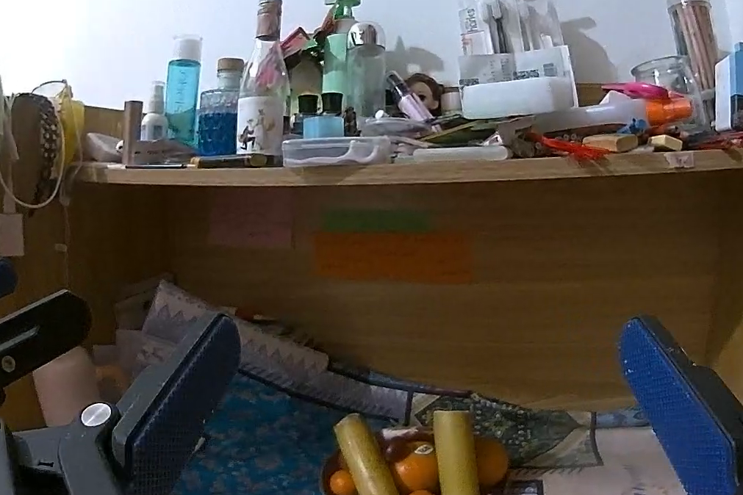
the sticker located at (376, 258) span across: 6.3 centimeters
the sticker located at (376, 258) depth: 57.4 centimeters
